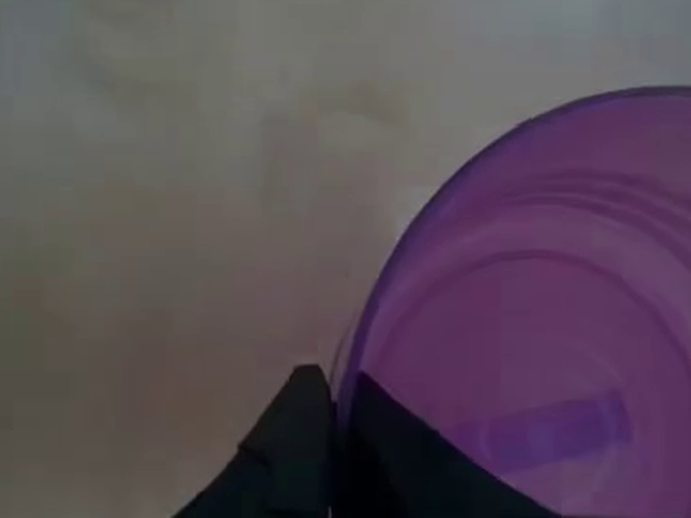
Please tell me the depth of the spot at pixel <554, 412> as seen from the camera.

about 5.3 in

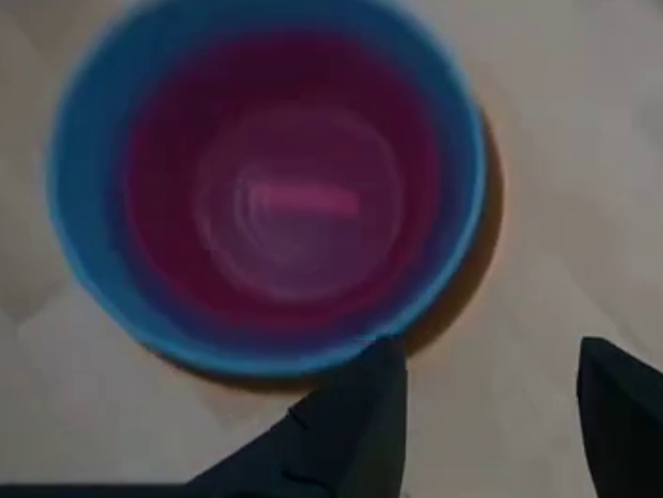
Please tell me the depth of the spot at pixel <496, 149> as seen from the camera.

about 12.3 in

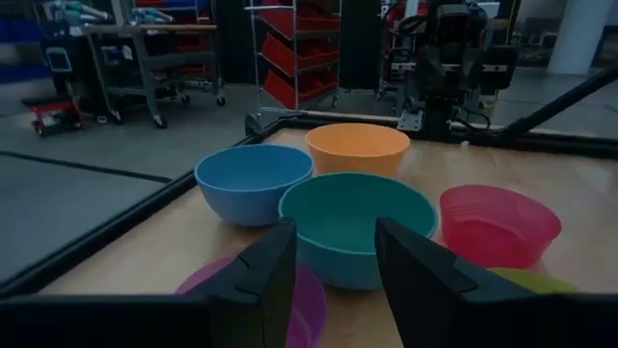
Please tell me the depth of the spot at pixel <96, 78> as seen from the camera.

about 132.2 in

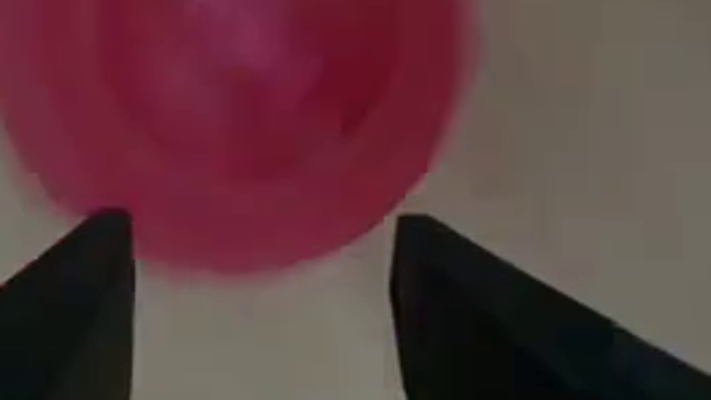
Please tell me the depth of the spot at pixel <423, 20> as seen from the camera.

about 9.4 in

